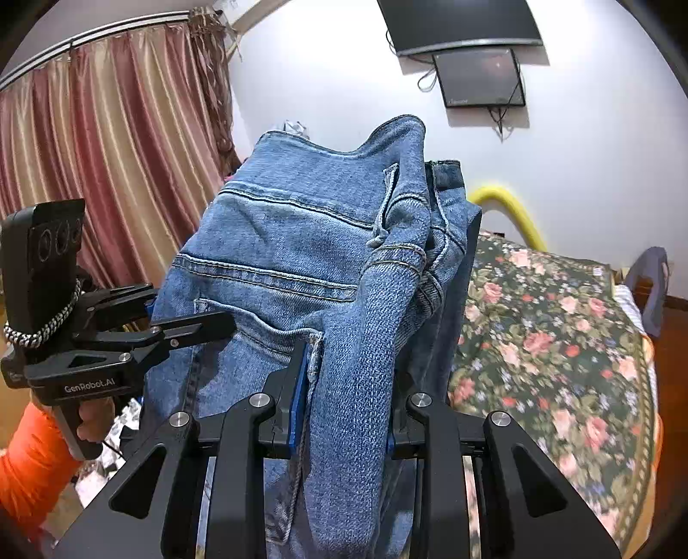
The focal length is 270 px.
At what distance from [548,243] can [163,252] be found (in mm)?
2138

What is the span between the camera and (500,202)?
1112 mm

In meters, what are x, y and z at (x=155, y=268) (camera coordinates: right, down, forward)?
(-1.049, -0.095, 1.266)

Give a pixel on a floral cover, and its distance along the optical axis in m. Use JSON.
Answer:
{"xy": [559, 327], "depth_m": 0.371}

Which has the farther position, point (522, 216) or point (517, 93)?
point (522, 216)

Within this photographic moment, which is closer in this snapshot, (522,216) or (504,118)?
(504,118)

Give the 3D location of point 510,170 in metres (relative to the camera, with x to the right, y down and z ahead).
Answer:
(0.836, -0.553, 0.998)

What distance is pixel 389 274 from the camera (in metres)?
0.091

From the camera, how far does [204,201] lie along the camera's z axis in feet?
4.835

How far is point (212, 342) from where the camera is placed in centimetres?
15.2

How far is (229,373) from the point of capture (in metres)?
0.141

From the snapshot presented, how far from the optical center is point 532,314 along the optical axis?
43.0 centimetres

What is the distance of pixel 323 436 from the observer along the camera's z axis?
0.079 m

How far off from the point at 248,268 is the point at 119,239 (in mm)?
1496

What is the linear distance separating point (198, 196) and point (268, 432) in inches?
68.22

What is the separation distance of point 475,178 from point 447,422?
1385 millimetres

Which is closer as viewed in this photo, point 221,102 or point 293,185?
point 293,185

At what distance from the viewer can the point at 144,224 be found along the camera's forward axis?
1.193 m
